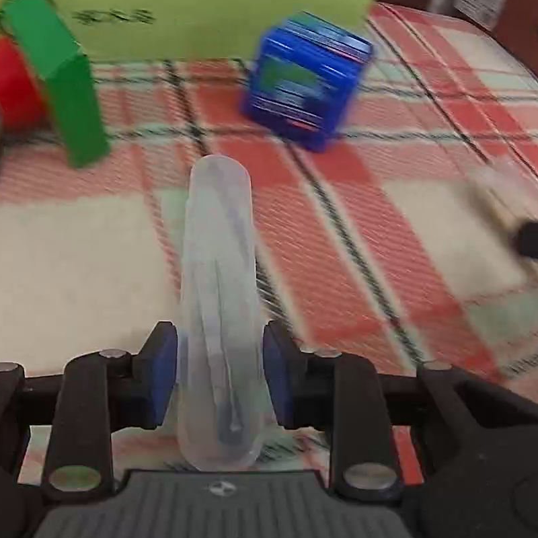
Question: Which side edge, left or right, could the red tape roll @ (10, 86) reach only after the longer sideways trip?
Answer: right

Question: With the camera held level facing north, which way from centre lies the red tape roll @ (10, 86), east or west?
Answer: west

